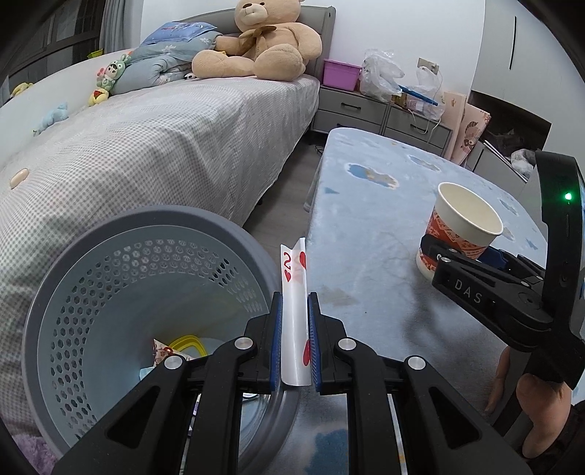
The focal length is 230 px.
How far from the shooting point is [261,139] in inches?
24.05

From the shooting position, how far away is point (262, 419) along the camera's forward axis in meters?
0.089

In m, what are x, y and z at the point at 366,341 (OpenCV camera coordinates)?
(0.053, 0.067, 0.147)

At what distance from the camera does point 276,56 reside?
0.662 m

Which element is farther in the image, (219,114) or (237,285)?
(219,114)

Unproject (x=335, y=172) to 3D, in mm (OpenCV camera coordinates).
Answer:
(60, -113, 311)

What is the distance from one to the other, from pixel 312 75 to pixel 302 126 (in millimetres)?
547

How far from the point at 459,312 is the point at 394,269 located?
0.084 m

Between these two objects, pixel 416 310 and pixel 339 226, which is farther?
pixel 339 226

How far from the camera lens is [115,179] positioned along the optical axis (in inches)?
7.94

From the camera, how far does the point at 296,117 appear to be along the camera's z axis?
34.78 inches

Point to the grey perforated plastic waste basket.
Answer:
(73, 278)

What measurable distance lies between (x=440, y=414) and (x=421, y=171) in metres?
0.446

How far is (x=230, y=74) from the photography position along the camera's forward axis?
2.730ft

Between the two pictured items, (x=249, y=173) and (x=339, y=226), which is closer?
(x=339, y=226)

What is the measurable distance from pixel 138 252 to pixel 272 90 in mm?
662

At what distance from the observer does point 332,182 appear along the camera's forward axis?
288 mm

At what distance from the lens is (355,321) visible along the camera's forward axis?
0.519 feet
